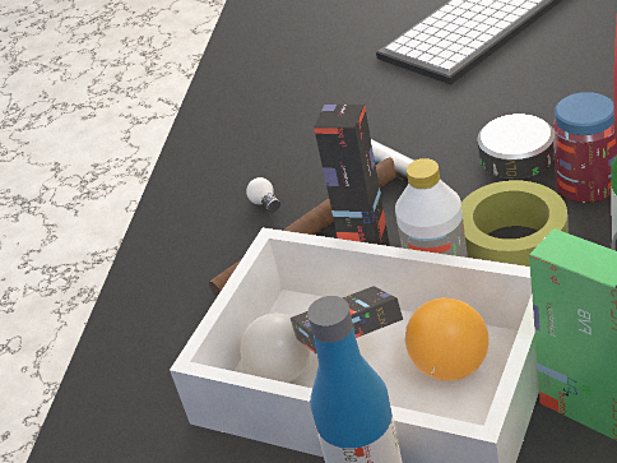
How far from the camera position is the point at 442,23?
4.780ft

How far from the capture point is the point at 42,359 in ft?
7.51

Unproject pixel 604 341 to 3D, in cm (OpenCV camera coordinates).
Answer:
(23.1, 8.5, 84.5)

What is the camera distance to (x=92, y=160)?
9.345 ft

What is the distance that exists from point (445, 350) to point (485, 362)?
73 mm

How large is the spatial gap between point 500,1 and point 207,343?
73.8cm

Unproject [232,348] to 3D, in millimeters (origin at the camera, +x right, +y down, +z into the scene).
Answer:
(-74, 114, 1040)

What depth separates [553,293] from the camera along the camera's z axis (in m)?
0.85

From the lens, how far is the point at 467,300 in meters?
1.02

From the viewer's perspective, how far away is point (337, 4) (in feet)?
5.22

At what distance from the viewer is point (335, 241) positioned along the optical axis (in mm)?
1057

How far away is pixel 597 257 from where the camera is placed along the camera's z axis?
828 mm

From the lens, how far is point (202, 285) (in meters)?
1.16

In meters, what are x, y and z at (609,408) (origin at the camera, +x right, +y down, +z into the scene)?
(0.248, 0.145, 0.893)

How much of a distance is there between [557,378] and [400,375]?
0.506ft
